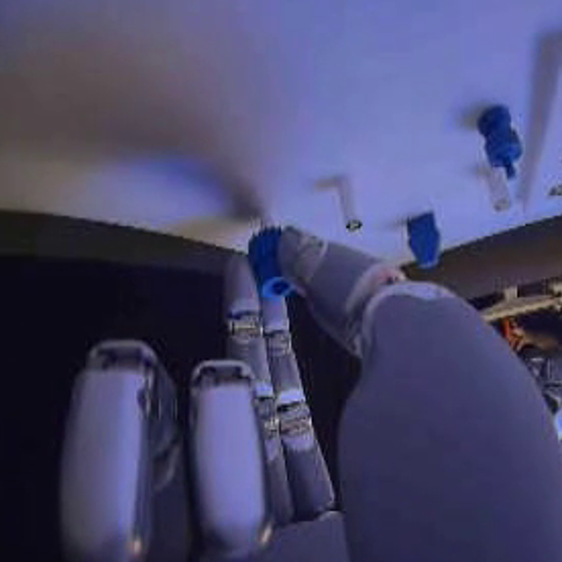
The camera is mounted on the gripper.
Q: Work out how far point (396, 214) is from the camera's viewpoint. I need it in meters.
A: approx. 0.158m
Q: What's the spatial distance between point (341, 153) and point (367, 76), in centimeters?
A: approx. 3.4cm
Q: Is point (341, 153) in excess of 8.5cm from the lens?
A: yes
